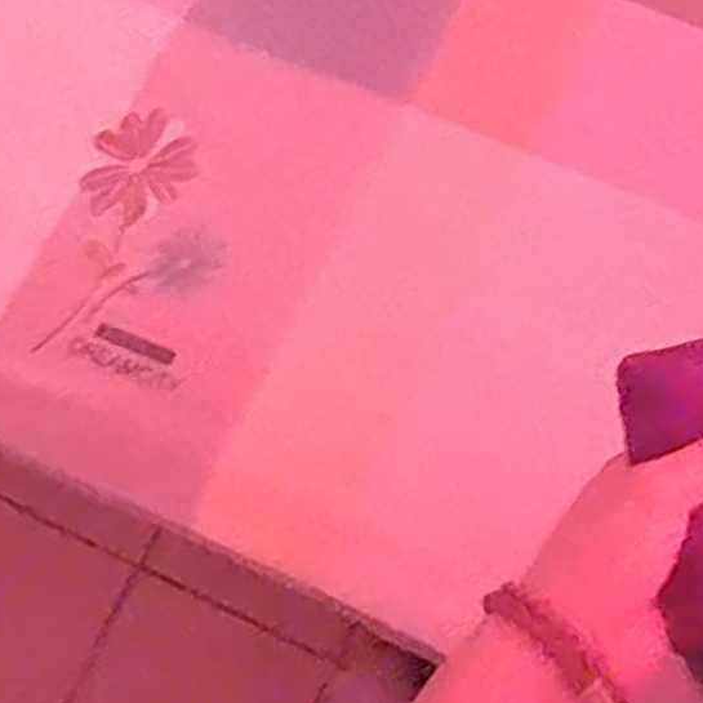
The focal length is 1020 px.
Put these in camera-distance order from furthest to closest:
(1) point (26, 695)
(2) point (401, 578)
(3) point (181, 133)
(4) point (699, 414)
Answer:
(1) point (26, 695) > (3) point (181, 133) > (2) point (401, 578) > (4) point (699, 414)

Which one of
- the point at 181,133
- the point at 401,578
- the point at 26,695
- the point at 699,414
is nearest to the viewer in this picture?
the point at 699,414

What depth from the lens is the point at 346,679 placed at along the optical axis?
1347mm

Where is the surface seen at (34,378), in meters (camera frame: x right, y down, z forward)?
(-0.267, 0.022, 0.896)

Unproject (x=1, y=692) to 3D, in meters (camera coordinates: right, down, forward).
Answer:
(-0.457, 0.448, 1.409)

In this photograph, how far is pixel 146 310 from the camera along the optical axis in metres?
0.902

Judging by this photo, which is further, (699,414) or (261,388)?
(261,388)

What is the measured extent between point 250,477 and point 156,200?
0.266 meters

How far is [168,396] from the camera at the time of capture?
885 mm

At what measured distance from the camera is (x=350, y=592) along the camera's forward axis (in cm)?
84.8

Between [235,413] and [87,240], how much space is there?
21.4 cm

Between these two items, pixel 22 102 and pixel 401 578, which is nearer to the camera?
pixel 401 578

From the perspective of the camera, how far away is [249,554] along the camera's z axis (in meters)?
0.865

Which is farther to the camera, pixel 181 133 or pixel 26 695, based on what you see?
pixel 26 695

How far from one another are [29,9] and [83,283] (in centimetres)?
29.0

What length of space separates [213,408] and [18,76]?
0.381 metres

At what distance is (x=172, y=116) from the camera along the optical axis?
3.092ft

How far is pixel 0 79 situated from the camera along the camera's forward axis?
991mm

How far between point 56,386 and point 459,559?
37.1 cm

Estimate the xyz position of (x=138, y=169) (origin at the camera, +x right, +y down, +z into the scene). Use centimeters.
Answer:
(-19.1, -16.5, 94.1)

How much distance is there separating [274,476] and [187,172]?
0.286 m

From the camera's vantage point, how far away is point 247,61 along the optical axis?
3.053 ft

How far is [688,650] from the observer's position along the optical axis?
1.337ft
